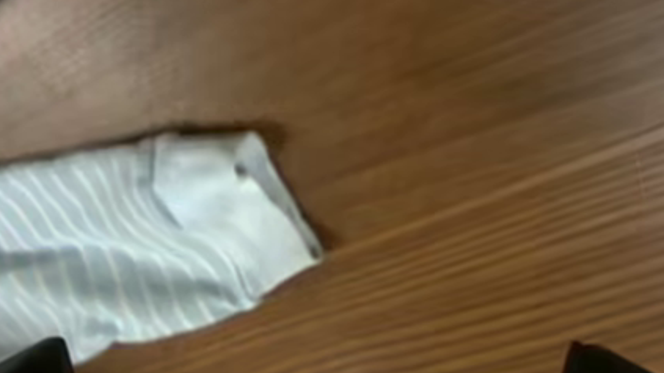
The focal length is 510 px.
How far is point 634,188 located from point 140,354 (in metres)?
0.225

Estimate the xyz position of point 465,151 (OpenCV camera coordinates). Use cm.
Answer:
(4.5, -1.2, 17.4)

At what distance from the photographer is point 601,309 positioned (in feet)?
0.662

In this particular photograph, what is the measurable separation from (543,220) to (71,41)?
0.176 meters

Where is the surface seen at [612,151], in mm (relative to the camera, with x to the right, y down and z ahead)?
(93, -12, 168)

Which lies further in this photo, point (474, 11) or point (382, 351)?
point (382, 351)

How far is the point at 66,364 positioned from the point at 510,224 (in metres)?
0.149

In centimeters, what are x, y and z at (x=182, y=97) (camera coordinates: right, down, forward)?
(-5.1, -3.1, 17.5)

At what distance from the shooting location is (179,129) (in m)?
0.182

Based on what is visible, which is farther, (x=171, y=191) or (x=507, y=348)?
(x=507, y=348)

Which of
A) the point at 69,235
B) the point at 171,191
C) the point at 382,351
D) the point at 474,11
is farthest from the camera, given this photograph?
the point at 382,351

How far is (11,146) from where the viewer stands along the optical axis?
7.64 inches

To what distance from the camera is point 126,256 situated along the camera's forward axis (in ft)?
0.666

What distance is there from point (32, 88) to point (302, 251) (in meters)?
0.114

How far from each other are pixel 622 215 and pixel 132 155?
0.579ft

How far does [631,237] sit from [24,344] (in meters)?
0.279

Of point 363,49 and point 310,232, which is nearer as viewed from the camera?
point 363,49

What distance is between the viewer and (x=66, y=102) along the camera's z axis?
0.182 meters

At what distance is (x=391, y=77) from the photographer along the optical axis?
0.536 feet

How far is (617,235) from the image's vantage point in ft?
0.603

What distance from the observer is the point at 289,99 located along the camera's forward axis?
0.171 meters

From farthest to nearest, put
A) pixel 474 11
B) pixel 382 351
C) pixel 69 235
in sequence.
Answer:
pixel 382 351
pixel 69 235
pixel 474 11

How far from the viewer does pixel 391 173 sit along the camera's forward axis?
181 mm
